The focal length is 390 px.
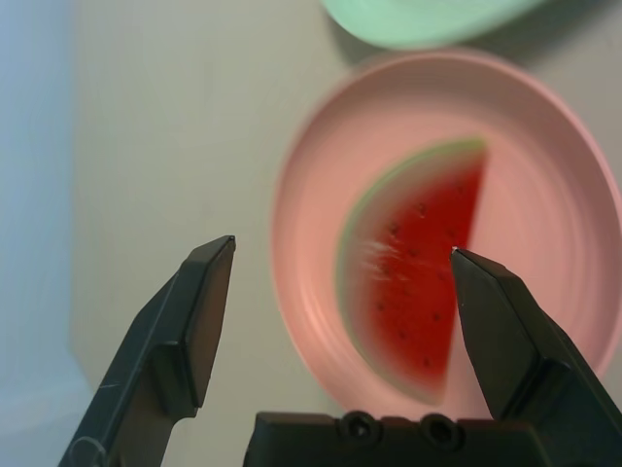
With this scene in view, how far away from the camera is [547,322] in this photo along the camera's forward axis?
0.084 m

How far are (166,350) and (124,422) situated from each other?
16mm

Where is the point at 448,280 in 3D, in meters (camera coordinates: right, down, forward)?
(0.070, 0.023, 0.195)

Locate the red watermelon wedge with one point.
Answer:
(417, 281)

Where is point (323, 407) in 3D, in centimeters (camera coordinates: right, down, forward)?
(0.9, 12.4, 27.8)

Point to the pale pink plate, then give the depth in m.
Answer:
[543,195], 0.163 m

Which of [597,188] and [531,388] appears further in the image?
[597,188]

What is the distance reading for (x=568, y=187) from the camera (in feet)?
0.514

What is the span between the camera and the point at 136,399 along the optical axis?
0.234 ft

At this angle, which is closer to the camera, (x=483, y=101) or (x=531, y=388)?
(x=531, y=388)

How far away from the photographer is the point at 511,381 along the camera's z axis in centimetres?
8.6

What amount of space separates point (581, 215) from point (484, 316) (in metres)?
0.087

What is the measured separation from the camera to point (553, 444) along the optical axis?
77 mm

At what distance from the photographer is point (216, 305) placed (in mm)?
106

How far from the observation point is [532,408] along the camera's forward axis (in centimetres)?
8.2

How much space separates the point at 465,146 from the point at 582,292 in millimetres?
81

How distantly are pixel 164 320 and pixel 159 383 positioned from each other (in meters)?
0.013

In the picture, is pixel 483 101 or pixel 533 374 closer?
pixel 533 374

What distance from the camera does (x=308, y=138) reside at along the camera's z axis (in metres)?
0.244
